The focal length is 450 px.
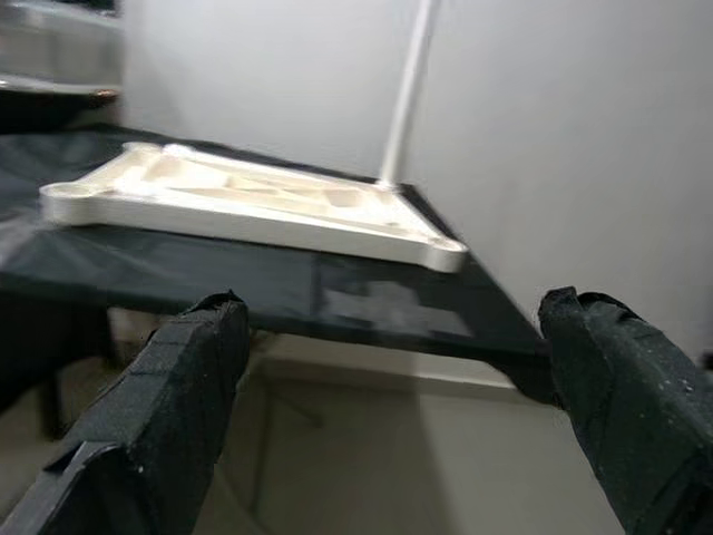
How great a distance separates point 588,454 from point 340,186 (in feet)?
2.900

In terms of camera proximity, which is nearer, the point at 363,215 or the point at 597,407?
the point at 597,407

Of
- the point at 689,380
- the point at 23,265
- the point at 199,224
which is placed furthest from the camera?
the point at 199,224

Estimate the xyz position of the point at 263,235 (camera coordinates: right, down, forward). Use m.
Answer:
(-0.126, -0.039, 0.641)

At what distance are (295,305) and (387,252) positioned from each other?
0.774 feet

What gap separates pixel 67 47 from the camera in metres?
0.911

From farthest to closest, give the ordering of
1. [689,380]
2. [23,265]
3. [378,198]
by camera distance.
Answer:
[378,198]
[23,265]
[689,380]

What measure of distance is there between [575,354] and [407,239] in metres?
0.600

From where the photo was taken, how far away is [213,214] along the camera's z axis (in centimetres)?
61.6

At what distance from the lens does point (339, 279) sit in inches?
23.01

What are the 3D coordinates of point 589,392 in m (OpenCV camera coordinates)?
(0.044, 0.024, 0.083)

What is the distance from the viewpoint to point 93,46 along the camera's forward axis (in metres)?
0.977

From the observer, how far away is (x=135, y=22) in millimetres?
1118

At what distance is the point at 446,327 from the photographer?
0.519m

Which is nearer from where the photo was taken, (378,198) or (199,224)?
(199,224)

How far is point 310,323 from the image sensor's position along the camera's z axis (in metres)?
0.469

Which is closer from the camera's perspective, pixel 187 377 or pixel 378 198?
pixel 187 377

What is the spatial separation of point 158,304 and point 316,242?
0.261m

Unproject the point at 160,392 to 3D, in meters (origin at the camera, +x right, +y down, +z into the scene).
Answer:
(-0.028, 0.019, 0.066)

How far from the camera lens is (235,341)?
3.85 inches

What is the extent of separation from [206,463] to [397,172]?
38.16 inches

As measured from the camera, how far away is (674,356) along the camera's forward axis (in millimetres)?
72

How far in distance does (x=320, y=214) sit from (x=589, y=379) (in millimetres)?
644
